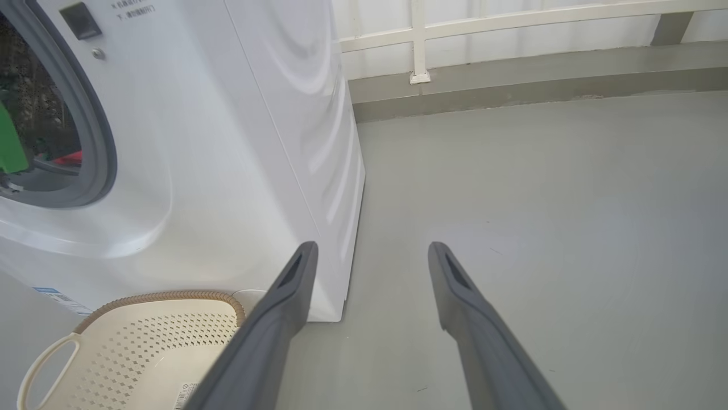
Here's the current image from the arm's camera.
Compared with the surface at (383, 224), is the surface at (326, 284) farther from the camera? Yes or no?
no

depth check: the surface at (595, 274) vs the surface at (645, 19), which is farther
the surface at (645, 19)

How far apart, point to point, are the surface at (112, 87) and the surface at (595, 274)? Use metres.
0.642 metres

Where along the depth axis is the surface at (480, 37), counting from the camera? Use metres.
0.912 metres

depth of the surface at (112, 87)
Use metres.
0.214 metres

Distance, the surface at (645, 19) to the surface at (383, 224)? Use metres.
1.092 metres

